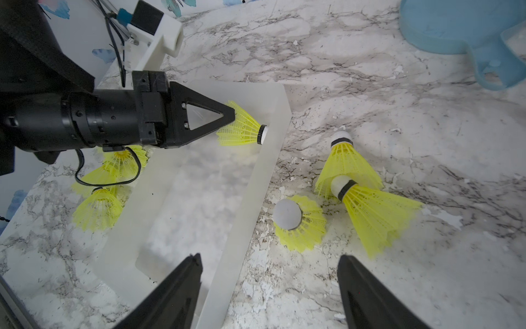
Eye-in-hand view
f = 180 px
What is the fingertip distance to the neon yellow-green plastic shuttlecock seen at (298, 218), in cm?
7.5 centimeters
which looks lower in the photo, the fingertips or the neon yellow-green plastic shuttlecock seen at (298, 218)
The fingertips
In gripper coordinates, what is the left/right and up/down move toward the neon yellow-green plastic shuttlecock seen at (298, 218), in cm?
2.9 centimeters right and 2.6 centimeters down
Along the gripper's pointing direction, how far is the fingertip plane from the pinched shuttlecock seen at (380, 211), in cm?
7.1 centimeters
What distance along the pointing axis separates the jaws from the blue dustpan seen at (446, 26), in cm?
24.0 centimeters
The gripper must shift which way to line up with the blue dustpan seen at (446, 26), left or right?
Right
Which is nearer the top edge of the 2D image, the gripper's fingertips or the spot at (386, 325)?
The gripper's fingertips
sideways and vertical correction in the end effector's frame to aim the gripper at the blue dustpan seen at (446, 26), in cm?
24.5 centimeters right and 13.2 centimeters up
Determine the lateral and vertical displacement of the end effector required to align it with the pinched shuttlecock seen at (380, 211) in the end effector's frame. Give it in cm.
10.5 centimeters right and 2.4 centimeters down
